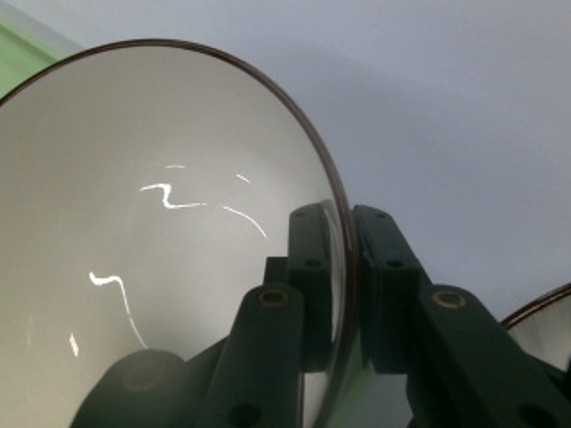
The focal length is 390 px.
(1) Tell me the distance between the camera and the bowl at (104, 259). (Unit: centimeters) Return JSON.
Solution: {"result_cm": 15.8}
